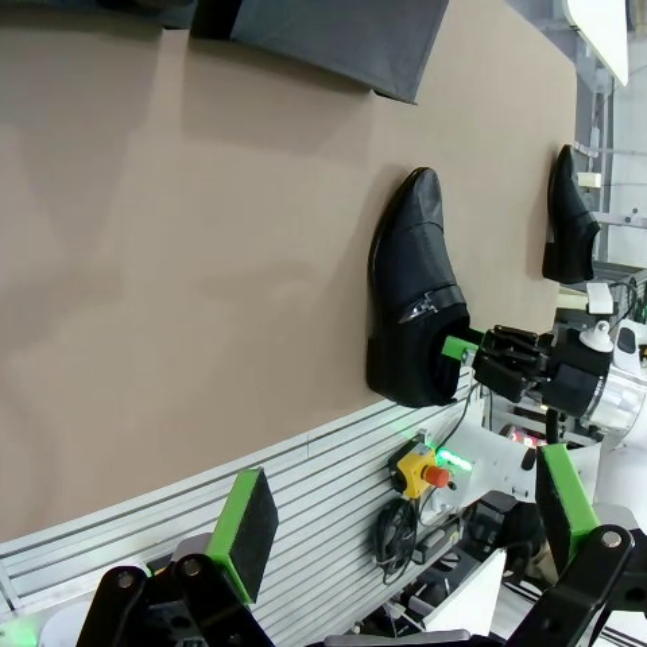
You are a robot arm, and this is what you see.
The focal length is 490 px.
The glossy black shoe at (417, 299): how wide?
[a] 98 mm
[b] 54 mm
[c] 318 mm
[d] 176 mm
a
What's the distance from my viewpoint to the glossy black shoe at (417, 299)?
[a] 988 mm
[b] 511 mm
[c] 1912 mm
b
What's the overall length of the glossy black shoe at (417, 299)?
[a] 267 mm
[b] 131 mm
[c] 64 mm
a
